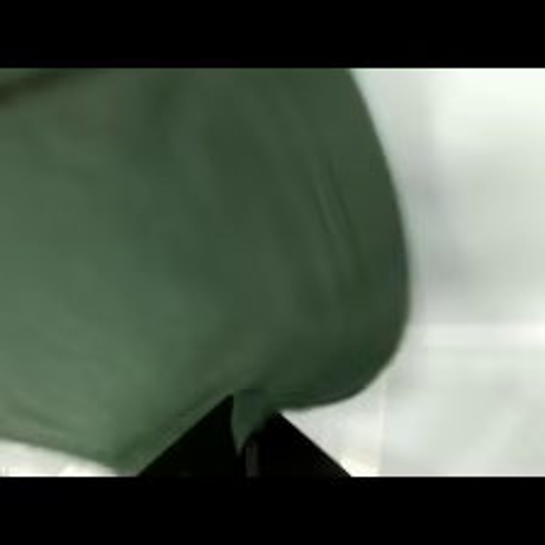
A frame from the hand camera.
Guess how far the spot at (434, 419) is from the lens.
18.5 cm
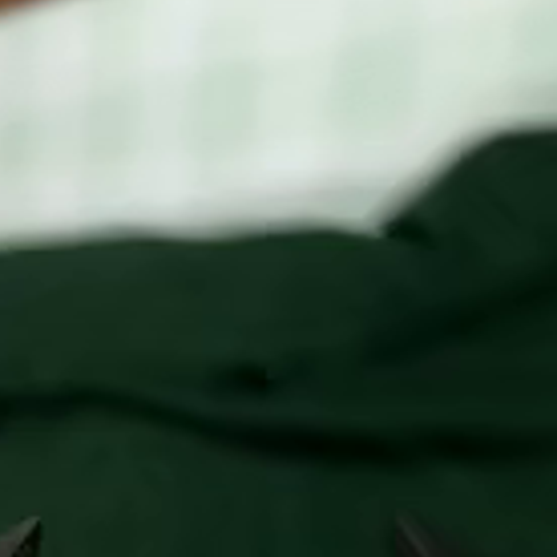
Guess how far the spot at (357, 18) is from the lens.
40.9 cm
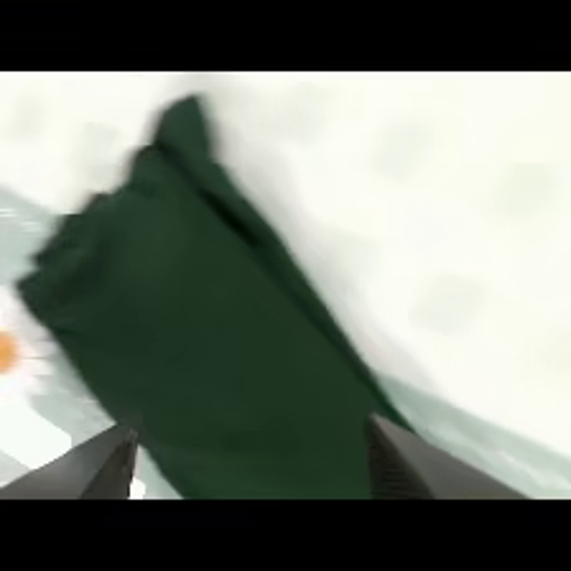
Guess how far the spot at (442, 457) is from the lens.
15.7 cm
